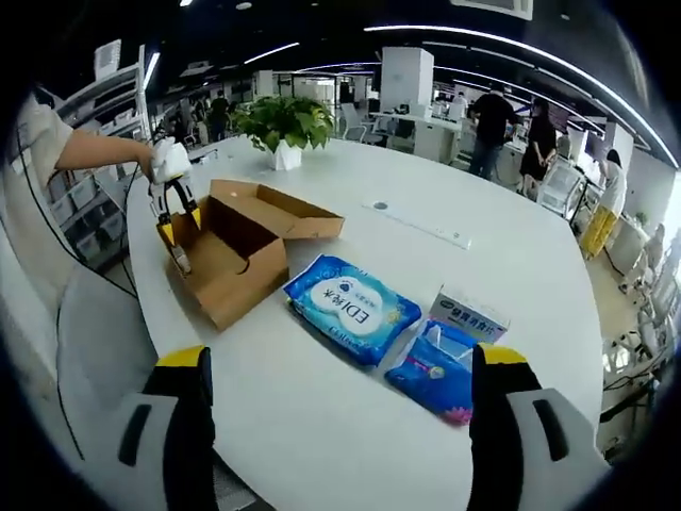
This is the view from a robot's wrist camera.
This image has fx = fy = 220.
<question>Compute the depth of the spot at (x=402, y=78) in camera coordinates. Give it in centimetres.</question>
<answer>About 399.4 cm.</answer>
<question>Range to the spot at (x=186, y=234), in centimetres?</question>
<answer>About 44.3 cm.</answer>
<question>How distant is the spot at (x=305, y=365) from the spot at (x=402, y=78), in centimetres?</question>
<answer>About 586.0 cm.</answer>
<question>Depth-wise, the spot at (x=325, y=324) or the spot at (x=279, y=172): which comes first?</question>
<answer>The spot at (x=325, y=324).</answer>
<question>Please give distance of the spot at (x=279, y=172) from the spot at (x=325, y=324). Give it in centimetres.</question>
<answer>About 67.9 cm.</answer>
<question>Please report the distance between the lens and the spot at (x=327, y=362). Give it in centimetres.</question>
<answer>About 26.8 cm.</answer>
